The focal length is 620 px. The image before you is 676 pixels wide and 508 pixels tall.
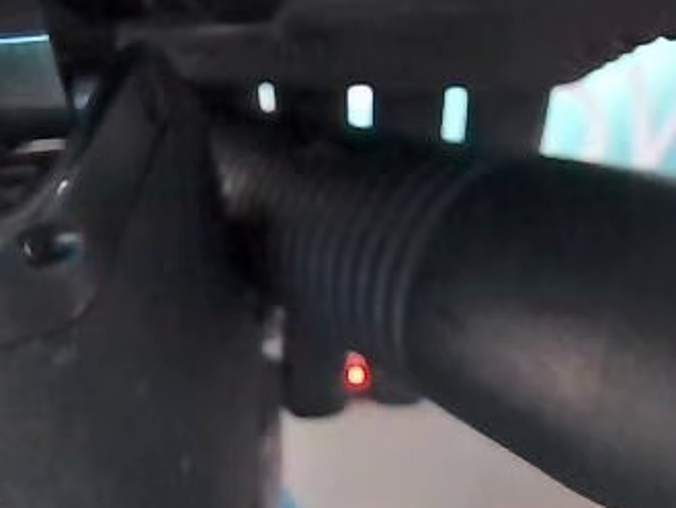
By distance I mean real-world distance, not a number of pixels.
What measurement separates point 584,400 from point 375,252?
0.085 ft

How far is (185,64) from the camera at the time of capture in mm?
65

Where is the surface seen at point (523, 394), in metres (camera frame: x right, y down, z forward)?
(0.018, 0.014, 0.060)

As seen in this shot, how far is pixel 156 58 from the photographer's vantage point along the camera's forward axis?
62 millimetres

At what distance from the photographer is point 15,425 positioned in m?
0.06

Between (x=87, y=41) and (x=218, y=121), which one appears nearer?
(x=87, y=41)

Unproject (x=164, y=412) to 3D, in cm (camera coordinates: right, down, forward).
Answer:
(-2.0, 1.8, 7.0)

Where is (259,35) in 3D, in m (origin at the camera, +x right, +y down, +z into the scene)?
(-0.008, -0.021, 0.061)

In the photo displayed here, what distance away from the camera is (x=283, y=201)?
7.5 centimetres

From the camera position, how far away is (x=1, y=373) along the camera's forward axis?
60 millimetres

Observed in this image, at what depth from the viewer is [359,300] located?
70mm

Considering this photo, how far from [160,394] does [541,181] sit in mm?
47

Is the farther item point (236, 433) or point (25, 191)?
point (236, 433)

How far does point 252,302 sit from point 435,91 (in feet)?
0.11

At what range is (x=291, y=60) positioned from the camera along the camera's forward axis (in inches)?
2.47

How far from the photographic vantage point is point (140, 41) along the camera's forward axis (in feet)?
0.20

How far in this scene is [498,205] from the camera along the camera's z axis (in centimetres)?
6.4

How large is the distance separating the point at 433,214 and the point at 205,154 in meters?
0.03

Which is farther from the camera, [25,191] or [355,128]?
[355,128]

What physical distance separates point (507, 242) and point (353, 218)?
0.02 meters

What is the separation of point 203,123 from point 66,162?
1.8 centimetres
